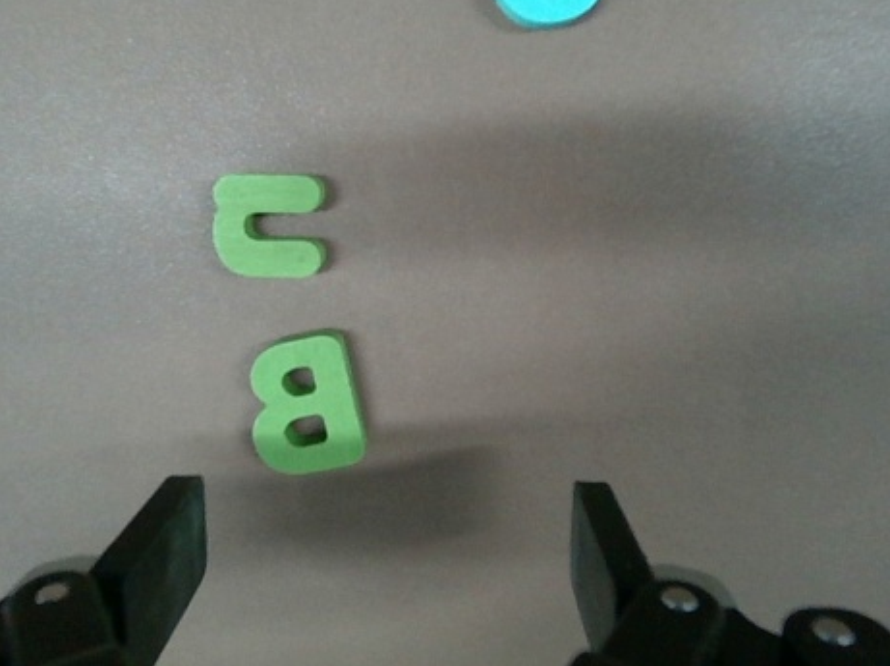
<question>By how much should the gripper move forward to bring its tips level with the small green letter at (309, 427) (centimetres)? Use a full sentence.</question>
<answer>In the gripper's forward direction, the gap from the tips to the small green letter at (309, 427) measures 1.6 centimetres.</answer>
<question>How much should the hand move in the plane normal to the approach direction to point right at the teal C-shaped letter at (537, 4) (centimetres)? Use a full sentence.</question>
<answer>The sideways and vertical offset from the gripper's axis to the teal C-shaped letter at (537, 4) is 3.3 centimetres to the right and 11.4 centimetres up.</answer>
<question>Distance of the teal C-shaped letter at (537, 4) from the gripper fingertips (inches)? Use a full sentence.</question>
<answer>The Euclidean distance from the gripper fingertips to the teal C-shaped letter at (537, 4) is 4.7 inches.</answer>
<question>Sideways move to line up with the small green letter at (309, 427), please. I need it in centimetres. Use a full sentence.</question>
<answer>Laterally, the small green letter at (309, 427) lies away from the gripper tips by 2.0 centimetres to the left.</answer>
